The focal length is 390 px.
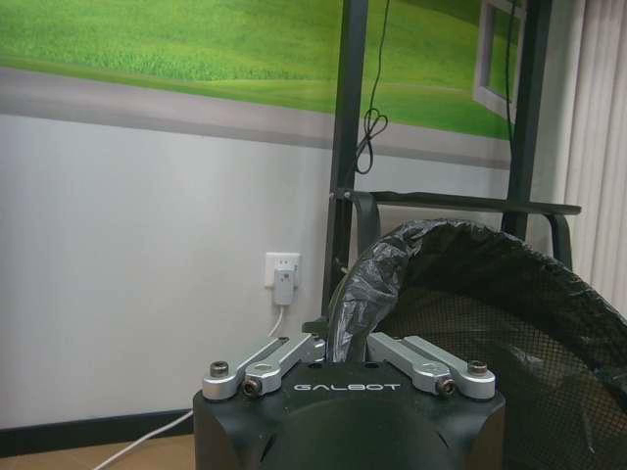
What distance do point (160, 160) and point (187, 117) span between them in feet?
0.364

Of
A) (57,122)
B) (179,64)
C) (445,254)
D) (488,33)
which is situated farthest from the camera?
(488,33)

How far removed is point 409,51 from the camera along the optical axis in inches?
38.89

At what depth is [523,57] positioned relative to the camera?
0.996 m

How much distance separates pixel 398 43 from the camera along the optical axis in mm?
975

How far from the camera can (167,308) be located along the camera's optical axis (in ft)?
2.827

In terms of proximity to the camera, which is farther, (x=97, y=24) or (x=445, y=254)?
(x=97, y=24)

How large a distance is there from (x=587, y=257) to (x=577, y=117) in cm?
38.3

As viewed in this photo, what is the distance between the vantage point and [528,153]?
997 millimetres

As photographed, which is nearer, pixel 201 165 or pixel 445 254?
pixel 445 254

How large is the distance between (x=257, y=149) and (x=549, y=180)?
0.784 metres

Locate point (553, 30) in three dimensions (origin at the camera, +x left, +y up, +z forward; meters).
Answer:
(-0.645, 0.572, 1.041)

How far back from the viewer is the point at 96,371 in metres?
0.828

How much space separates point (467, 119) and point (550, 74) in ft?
0.818

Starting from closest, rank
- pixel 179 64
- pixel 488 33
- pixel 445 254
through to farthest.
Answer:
pixel 445 254 → pixel 179 64 → pixel 488 33

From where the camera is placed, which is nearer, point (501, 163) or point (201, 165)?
point (201, 165)

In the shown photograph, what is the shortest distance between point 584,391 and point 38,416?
0.974 m

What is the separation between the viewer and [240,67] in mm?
856

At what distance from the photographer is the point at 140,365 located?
2.809 ft

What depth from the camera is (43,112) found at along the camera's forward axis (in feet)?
2.445

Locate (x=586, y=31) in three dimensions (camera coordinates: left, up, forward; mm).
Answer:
(-707, 547, 1001)

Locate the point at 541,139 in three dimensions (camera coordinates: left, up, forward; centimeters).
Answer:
(-63.1, 28.4, 107.2)

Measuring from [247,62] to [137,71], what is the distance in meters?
0.232
